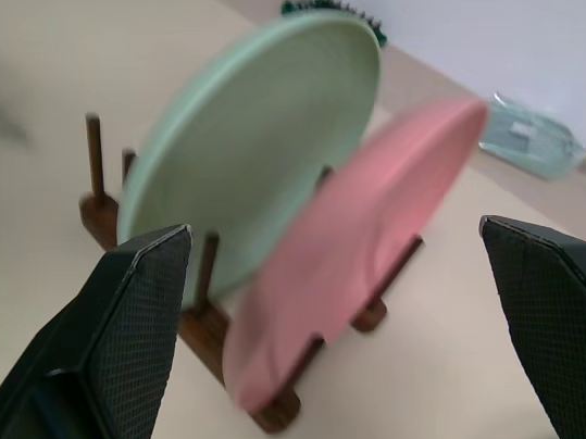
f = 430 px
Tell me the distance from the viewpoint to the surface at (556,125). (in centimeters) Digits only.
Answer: 56.9
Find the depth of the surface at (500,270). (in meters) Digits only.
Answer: 0.093
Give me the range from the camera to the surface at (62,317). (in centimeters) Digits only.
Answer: 6.3
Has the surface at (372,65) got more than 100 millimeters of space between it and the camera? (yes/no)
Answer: yes
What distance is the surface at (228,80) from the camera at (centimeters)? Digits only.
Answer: 16.3
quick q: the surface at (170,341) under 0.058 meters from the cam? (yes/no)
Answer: no
